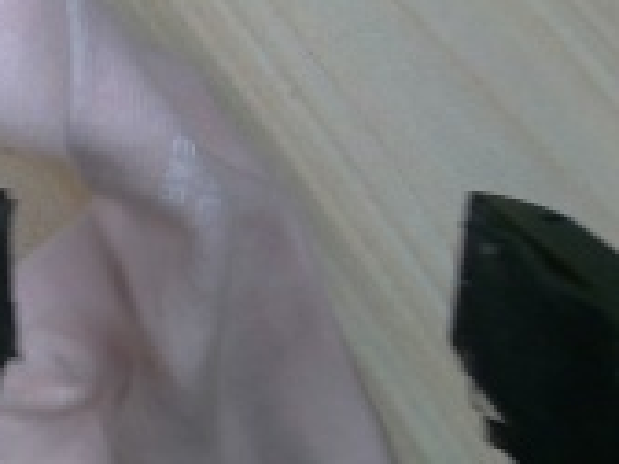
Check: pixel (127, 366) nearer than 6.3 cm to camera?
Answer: No
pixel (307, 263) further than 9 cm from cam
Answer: Yes
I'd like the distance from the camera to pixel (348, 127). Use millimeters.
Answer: About 148 mm
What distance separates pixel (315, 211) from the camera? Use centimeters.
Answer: About 14 cm
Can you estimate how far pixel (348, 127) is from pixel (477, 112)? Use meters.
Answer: About 0.02 m
